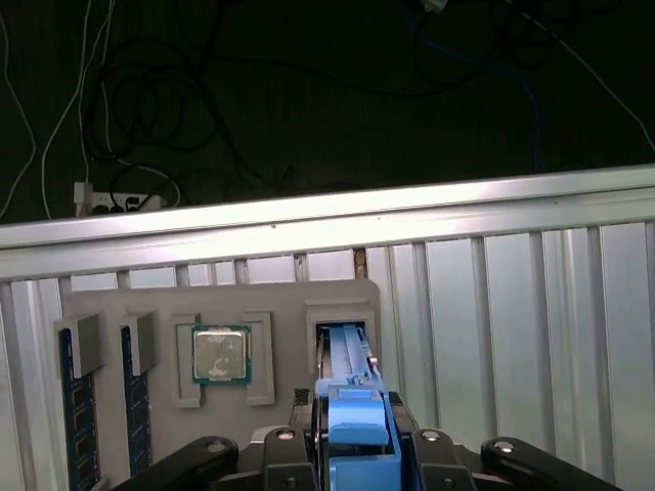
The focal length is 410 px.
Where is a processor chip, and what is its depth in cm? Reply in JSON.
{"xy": [222, 356], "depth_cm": 25.2}
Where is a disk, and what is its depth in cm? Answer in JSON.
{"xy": [351, 394], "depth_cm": 12.7}
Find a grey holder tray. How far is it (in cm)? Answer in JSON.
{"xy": [286, 307], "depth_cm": 26.4}
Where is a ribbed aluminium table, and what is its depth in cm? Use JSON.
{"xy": [511, 307], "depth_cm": 27.5}
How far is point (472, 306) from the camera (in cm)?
27.4
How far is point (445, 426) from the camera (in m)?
0.277
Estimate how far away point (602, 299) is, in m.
0.275
